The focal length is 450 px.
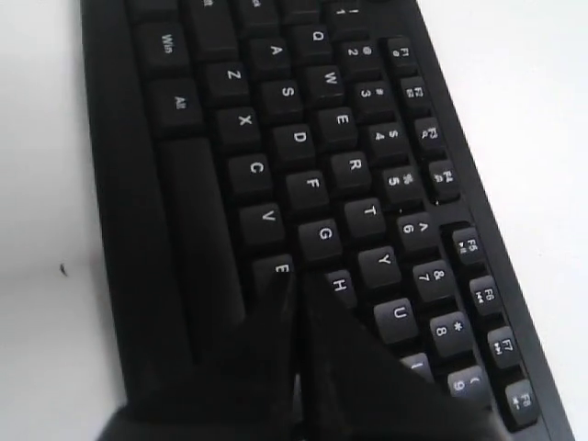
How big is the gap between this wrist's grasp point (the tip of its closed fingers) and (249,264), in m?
0.039

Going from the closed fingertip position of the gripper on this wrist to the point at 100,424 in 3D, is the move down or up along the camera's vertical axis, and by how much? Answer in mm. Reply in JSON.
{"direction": "down", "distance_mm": 37}

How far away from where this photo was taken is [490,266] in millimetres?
177

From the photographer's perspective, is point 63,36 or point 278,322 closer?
point 278,322

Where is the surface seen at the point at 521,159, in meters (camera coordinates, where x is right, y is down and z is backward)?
(0.113, -0.021, -0.227)

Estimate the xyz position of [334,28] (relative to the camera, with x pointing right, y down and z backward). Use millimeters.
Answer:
(17, -72, -189)

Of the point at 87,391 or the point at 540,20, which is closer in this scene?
the point at 87,391

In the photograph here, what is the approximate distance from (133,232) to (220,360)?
9.1 cm

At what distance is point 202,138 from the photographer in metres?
0.161

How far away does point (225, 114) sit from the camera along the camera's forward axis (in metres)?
0.165

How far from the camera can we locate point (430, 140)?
0.185 m

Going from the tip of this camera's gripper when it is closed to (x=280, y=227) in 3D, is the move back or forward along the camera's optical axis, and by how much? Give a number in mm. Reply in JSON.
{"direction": "forward", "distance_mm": 38}

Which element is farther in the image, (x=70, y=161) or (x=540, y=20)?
(x=540, y=20)

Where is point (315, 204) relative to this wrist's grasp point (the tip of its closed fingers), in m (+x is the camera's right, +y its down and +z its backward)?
(0.007, -0.033, -0.044)

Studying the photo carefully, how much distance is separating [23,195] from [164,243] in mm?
54

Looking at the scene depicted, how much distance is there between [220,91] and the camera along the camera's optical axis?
16.7 centimetres

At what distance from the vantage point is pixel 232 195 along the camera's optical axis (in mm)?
158

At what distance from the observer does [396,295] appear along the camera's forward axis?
164 mm

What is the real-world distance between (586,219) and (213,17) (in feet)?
0.659

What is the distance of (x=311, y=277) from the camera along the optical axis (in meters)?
0.112

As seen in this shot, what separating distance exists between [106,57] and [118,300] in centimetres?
8.8

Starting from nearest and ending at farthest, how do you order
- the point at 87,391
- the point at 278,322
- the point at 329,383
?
the point at 329,383 < the point at 278,322 < the point at 87,391

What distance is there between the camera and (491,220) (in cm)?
18.4

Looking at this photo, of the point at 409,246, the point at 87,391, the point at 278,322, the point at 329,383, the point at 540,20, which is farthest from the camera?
the point at 540,20

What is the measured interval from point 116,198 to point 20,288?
42mm

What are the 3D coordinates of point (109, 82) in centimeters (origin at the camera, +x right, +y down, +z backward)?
(-6.6, -4.3, -16.5)

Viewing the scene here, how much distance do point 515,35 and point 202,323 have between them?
0.735ft
